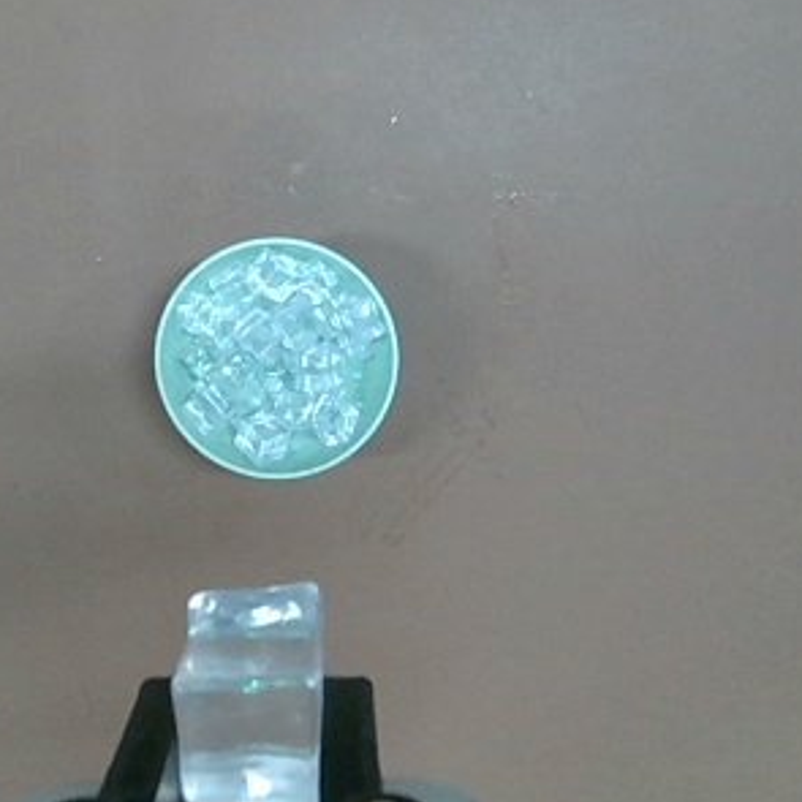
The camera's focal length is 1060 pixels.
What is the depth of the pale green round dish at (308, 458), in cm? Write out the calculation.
True size ≈ 13.4 cm
Edges: (156, 357), (398, 357)
Size in pixels = 398 − 156 = 242 px
Depth = focal length × true size ÷ size in pixels = 1060 × 13.4 ÷ 242 = 58.7 cm
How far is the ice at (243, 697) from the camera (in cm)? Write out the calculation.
True size ≈ 2.1 cm
Edges: (172, 697), (322, 697)
Size in pixels = 322 − 172 = 150 px
Depth = focal length × true size ÷ size in pixels = 1060 × 2.1 ÷ 150 = 14.8 cm
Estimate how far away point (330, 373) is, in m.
0.591
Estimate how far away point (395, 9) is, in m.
0.601
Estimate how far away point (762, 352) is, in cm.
62.7
